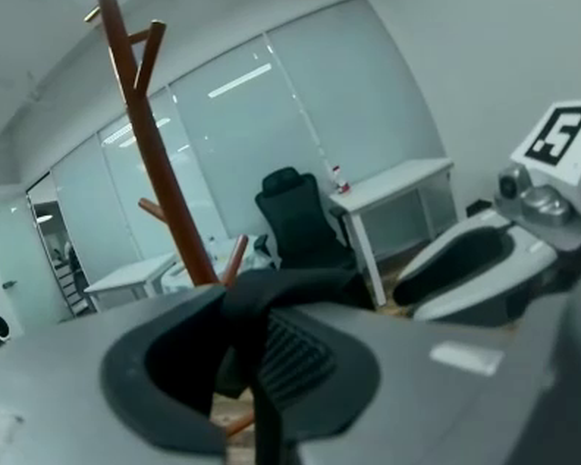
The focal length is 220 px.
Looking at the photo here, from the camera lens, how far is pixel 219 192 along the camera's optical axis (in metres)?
2.00

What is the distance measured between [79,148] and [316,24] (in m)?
3.13

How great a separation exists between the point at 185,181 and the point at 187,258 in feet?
6.57

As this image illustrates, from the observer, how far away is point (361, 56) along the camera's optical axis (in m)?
1.69

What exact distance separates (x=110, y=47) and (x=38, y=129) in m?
3.82

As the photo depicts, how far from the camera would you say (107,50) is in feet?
4.69

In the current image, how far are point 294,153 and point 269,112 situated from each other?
1.457 ft

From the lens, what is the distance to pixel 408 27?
1.58 m

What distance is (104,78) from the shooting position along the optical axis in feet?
5.07

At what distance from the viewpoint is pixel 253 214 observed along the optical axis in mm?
2073

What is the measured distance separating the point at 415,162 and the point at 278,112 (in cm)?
128.7

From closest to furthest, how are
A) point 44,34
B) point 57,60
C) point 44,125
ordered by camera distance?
point 44,34, point 57,60, point 44,125

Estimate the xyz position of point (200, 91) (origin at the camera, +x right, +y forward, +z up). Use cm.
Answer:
(-82.1, 170.9, 134.7)

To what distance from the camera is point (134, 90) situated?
0.18 meters

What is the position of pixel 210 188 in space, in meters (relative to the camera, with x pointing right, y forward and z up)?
(-0.755, 1.987, 0.409)

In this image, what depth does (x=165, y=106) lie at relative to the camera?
5.668 feet

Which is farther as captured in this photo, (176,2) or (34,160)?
(34,160)

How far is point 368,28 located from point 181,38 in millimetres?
1934

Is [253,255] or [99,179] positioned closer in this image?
[253,255]

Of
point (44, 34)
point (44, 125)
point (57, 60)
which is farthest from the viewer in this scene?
point (44, 125)

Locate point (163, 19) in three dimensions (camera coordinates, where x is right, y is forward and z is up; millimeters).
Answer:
(-1250, 1402, 2274)

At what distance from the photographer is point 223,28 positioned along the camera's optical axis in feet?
4.98

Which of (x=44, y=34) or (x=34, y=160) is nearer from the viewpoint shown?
(x=44, y=34)
